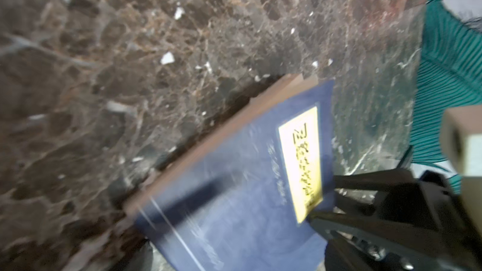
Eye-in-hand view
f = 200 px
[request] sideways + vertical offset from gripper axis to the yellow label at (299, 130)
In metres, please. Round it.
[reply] 0.05 to the right, 0.03 up
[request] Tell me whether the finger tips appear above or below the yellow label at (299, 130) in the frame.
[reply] below
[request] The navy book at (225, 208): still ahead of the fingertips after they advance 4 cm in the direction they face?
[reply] no
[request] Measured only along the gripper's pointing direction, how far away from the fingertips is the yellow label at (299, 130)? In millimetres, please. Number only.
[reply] 64
